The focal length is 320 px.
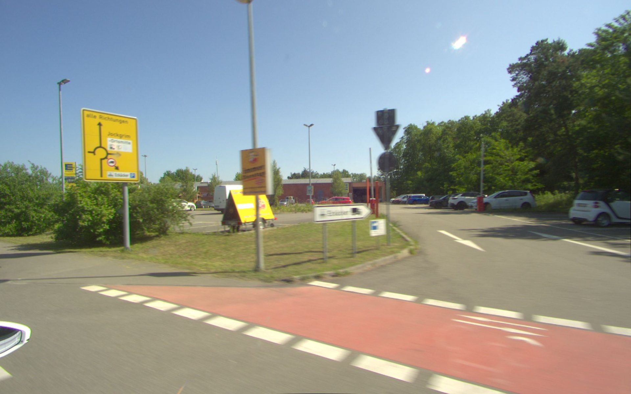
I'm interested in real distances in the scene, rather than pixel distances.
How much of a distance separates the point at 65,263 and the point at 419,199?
47.9 metres

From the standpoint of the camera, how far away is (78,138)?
10.0 meters

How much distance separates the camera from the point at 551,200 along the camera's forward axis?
26973 millimetres

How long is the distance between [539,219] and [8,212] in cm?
2864

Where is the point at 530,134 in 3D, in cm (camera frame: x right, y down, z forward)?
(1708, -521, 2566)

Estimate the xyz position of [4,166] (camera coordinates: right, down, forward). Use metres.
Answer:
(-17.37, -1.95, 17.99)

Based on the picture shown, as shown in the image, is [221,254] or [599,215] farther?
[599,215]

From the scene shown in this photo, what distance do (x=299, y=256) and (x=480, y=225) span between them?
10151mm

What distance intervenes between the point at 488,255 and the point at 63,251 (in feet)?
43.4

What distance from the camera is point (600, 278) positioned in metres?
6.17

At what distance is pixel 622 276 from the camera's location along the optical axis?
245 inches

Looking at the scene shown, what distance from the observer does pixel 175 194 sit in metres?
14.0

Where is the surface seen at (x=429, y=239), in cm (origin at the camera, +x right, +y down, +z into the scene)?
(387, 121, 1104)

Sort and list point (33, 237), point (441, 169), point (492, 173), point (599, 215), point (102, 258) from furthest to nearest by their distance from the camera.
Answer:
point (441, 169) → point (492, 173) → point (33, 237) → point (599, 215) → point (102, 258)

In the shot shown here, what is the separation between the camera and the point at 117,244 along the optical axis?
13.0m

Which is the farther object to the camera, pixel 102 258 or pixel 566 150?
pixel 566 150

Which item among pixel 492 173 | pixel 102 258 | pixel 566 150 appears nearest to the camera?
pixel 102 258

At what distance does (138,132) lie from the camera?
11.5 meters

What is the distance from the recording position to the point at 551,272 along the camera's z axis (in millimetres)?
6560

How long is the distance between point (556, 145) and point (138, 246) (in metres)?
30.0

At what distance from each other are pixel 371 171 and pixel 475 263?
1570cm

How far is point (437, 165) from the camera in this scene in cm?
7325

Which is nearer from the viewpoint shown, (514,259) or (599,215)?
(514,259)
